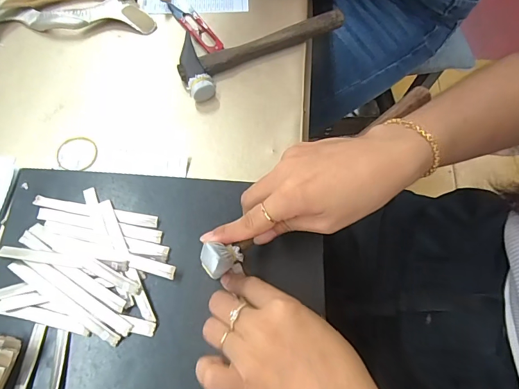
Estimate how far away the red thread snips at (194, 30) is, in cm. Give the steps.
Edges: (170, 0), (214, 52)
Real size ≈ 9.0 cm
Size in pixels = √((214 − 170)² + (52 − 0)²) = 68 px
Focal length ≈ 370 px
Depth = focal length × real size ÷ size in pixels = 370 × 9.0 ÷ 68 = 49.0 cm
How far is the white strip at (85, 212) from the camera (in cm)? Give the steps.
Edges: (34, 201), (158, 223)
Real size ≈ 12.2 cm
Size in pixels = √((158 − 34)² + (223 − 201)²) = 126 px
Depth = focal length × real size ÷ size in pixels = 370 × 12.2 ÷ 126 = 35.8 cm
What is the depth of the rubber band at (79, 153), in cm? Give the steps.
Edges: (55, 154), (98, 153)
Real size ≈ 4.7 cm
Size in pixels = √((98 − 55)² + (154 − 153)²) = 43 px
Depth = focal length × real size ÷ size in pixels = 370 × 4.7 ÷ 43 = 40.4 cm
